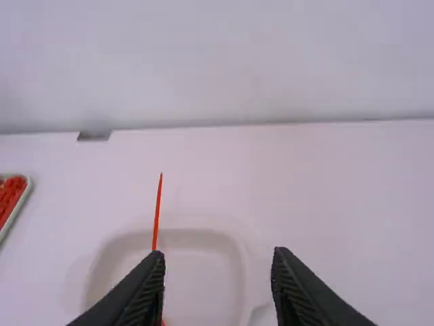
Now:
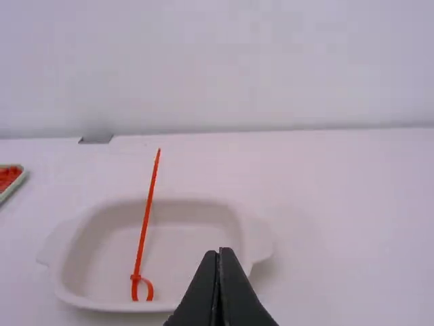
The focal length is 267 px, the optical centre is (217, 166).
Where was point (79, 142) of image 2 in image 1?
[78, 140]
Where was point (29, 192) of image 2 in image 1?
[37, 208]
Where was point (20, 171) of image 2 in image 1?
[23, 186]
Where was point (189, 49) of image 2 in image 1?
[186, 44]
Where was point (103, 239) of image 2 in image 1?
[115, 267]
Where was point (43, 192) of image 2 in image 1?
[50, 208]
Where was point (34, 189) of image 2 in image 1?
[41, 204]
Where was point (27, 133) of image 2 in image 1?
[22, 129]
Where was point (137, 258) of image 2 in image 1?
hidden
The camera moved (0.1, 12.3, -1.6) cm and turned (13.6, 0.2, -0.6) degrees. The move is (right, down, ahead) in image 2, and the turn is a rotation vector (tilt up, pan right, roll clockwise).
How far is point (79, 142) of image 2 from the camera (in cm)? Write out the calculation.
Match in image 1: (78, 140)
Lens distortion: small
Without the rotation = (78, 140) rotated by (-13.6, -0.2, 0.6) degrees = (76, 202)
Disparity in y = 202 - 142 = 60 px
Pixels from centre = 202 - 166 = 36 px
Depth = (focal length · move down - pixels from centre · move ahead) / disparity = (267 · 12.3 - 36 · (-1.6)) / 60 = (3284.1 - (-57.6)) / 60 = 3341.7 / 60 = 55.7 cm
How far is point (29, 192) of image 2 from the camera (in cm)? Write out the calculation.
Match in image 1: (37, 208)
Lens distortion: small
Without the rotation = (37, 208) rotated by (-13.6, -0.2, 0.6) degrees = (22, 275)
Disparity in y = 275 - 192 = 83 px
Pixels from centre = 275 - 166 = 109 px
Depth = (focal length · move down - pixels from centre · move ahead) / disparity = (267 · 12.3 - 109 · (-1.6)) / 83 = (3284.1 - (-174.4)) / 83 = 3458.5 / 83 = 41.7 cm
